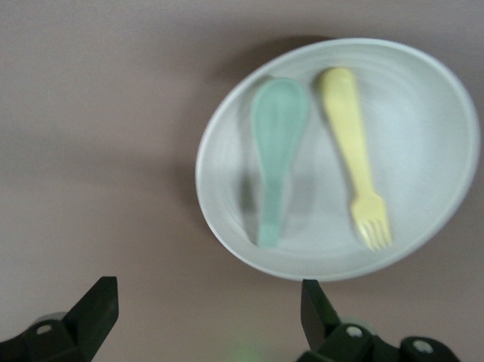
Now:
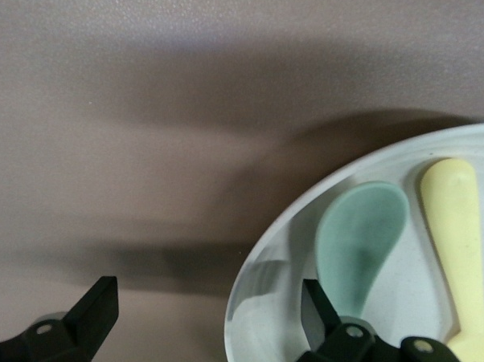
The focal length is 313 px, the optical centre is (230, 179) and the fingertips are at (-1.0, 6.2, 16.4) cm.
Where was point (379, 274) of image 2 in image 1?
[297, 149]
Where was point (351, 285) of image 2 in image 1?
[279, 154]
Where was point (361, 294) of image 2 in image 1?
[285, 162]
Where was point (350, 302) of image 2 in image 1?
[279, 167]
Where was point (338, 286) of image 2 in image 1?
[270, 155]
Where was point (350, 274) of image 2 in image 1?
[276, 147]
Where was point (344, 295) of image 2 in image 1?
[274, 162]
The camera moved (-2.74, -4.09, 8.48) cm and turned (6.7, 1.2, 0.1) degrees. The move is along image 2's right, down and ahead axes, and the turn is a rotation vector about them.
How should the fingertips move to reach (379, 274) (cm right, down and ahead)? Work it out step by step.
Match in image 1: (297, 149)
Lens distortion: small
Corrected for the turn = (297, 149) rotated by (-6.7, -1.2, -0.1) degrees = (290, 186)
Shift in x = 290 − 379 = -89 px
Pixels from centre = 290 − 230 = 60 px
Depth = (focal length × move right − pixels from centre × move ahead) ÷ shift = (313 × (-2.74) − 60 × 8.48) ÷ (-89) = (-857.62 − 508.8) ÷ (-89) = -1366.42 ÷ (-89) = 15.4 cm
Right of the camera = (x − centre x) × depth ÷ focal length = (379 − 230) × 15.4 ÷ 313 = 7.3 cm
Down from the camera = (y − centre y) × depth ÷ focal length = (274 − 179) × 15.4 ÷ 313 = 4.7 cm
From the fingertips = (right, down, depth) − fingertips = (7.3, 4.7, 15.4) − (-1.0, 6.2, 16.4) = (8.3, -1.5, -1.0) cm
Between the fingers? no
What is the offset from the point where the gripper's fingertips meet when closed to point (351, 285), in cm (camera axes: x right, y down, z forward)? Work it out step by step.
Match in image 1: (279, 154)
Lens distortion: small
Corrected for the turn = (279, 154) rotated by (-6.7, -1.2, -0.1) degrees = (272, 191)
Shift in y = 191 − 285 = -94 px
Pixels from centre = 191 − 179 = 12 px
Depth = (focal length × move down − pixels from centre × move ahead) ÷ shift = (313 × (-4.09) − 12 × 8.48) ÷ (-94) = (-1280.17 − 101.76) ÷ (-94) = -1381.93 ÷ (-94) = 14.7 cm
Right of the camera = (x − centre x) × depth ÷ focal length = (351 − 230) × 14.7 ÷ 313 = 5.7 cm
Down from the camera = (y − centre y) × depth ÷ focal length = (285 − 179) × 14.7 ÷ 313 = 5.0 cm
From the fingertips = (right, down, depth) − fingertips = (5.7, 5.0, 14.7) − (-1.0, 6.2, 16.4) = (6.7, -1.2, -1.7) cm
Between the fingers? no
